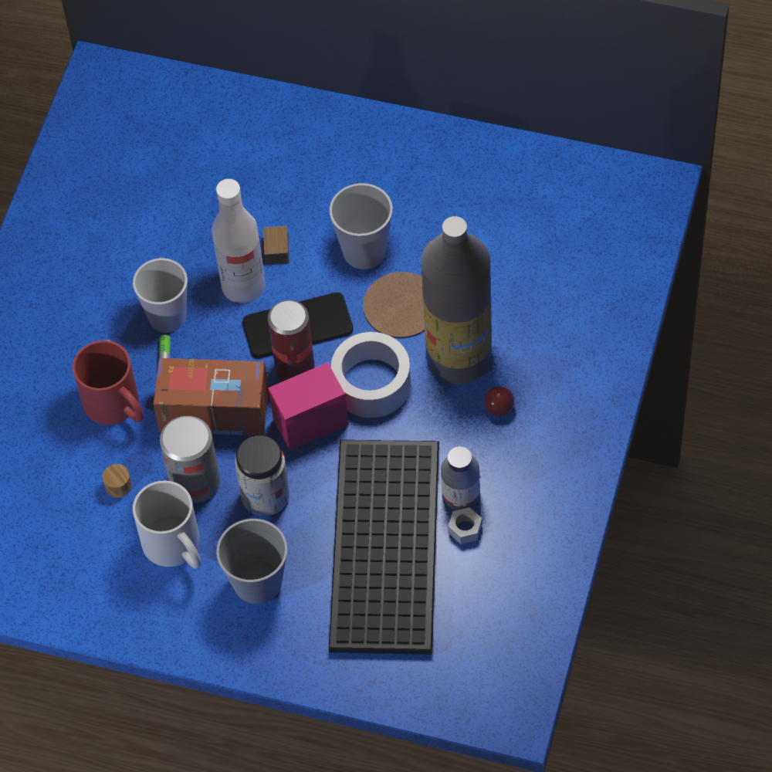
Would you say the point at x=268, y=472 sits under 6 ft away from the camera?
No

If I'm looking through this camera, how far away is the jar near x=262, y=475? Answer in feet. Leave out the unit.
11.3

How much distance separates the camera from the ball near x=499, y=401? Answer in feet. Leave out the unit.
11.7

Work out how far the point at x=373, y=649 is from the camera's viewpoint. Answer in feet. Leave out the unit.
11.2

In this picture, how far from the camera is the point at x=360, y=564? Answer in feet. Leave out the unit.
11.4

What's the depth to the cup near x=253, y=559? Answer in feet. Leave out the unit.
11.5

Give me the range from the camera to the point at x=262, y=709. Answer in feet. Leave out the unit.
14.3

